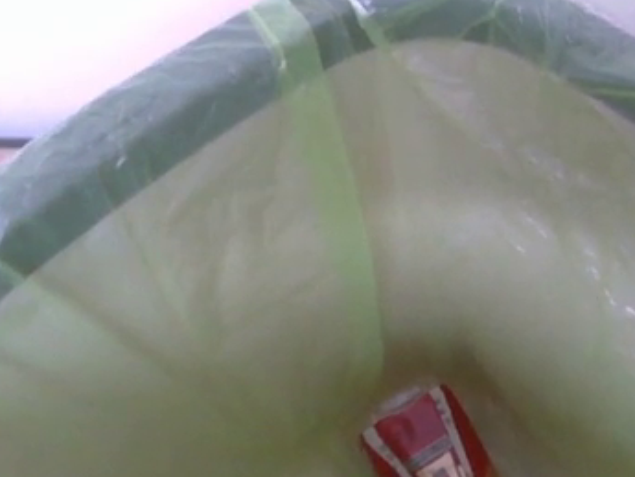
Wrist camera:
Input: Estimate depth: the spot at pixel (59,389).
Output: 22.9 cm
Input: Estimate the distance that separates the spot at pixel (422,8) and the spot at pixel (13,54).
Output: 41.7 cm
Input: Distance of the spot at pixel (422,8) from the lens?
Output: 21.3 cm
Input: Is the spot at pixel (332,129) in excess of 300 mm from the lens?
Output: No
